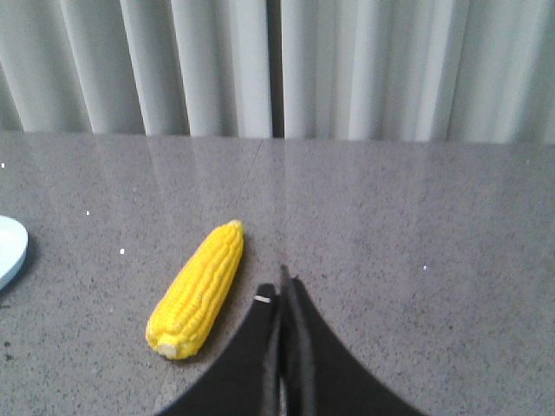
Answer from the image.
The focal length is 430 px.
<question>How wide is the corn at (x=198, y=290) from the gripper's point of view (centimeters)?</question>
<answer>5.0 centimeters</answer>
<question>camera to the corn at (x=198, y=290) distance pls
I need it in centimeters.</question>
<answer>36.9 centimeters</answer>
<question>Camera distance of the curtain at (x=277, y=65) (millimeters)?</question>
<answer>727 millimeters</answer>
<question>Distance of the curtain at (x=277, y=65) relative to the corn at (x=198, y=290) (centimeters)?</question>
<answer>47.6 centimeters</answer>
